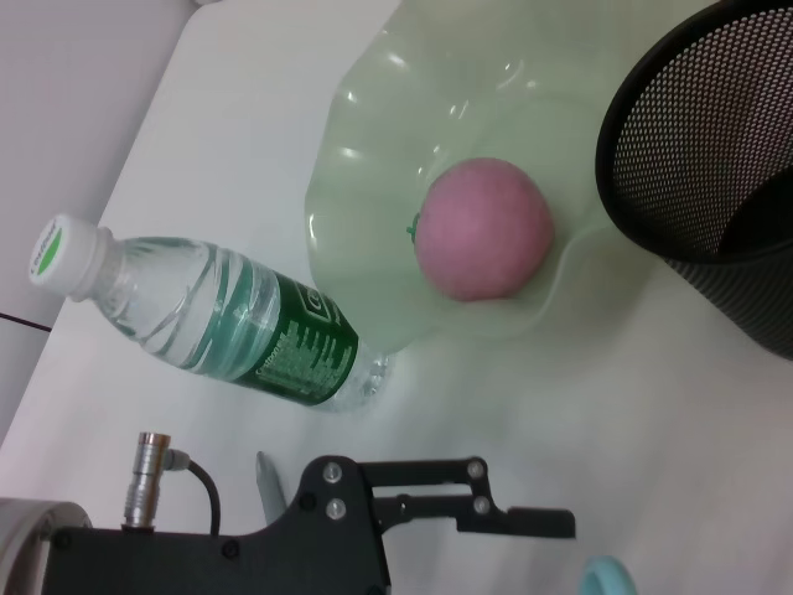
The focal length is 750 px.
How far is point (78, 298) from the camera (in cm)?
31.0
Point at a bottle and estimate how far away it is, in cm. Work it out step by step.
Pixel: (202, 306)
Edges: (33, 252), (386, 369)
Apparent size = sqrt((386 - 33)^2 + (369 - 252)^2) = 372 px
Real size: about 17.9 cm
Distance = focal length * real size / apparent size = 750 * 17.9 / 372 = 36.1 cm
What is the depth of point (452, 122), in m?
0.422
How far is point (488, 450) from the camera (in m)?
0.346
